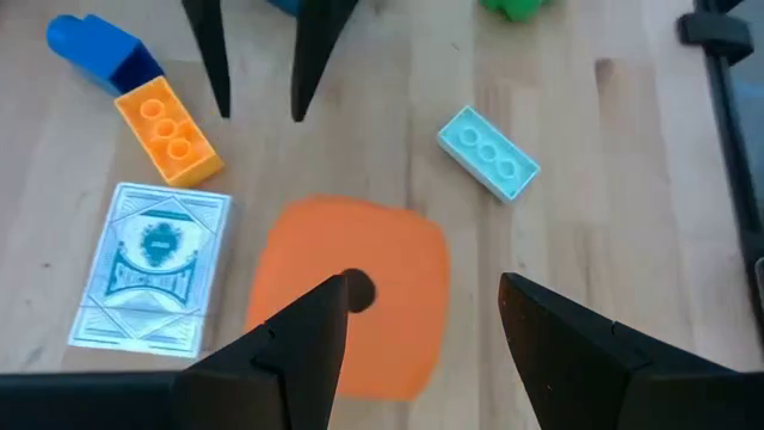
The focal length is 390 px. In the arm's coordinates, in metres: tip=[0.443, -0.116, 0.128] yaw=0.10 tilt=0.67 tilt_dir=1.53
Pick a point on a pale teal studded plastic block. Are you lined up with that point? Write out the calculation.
Pale teal studded plastic block: pixel (488, 151)
Where the gripper would land if lowered straight down: (397, 303)
Gap right in the picture ≈ 0.071 m
Gap up in the picture ≈ 0.105 m
Picture right, in the arm's axes = (cos(yaw), sin(yaw)) = (cos(0.10), sin(0.10)) = (0.995, 0.100)
Picture up, in the arm's axes = (-sin(yaw), cos(yaw)) = (-0.100, 0.995)
Move = gap right × picture right + gap up × picture up = 0.071 × (0.995, 0.100) + 0.105 × (-0.100, 0.995) = (0.060, 0.112) m
New position = tip + move = (0.443, -0.116) + (0.060, 0.112) = (0.503, -0.004) m
Distance to move = √(0.060² + 0.112²) = 0.127 m
Lined up (within 0.02 m)? 0.127 ≥ 0.02, so no
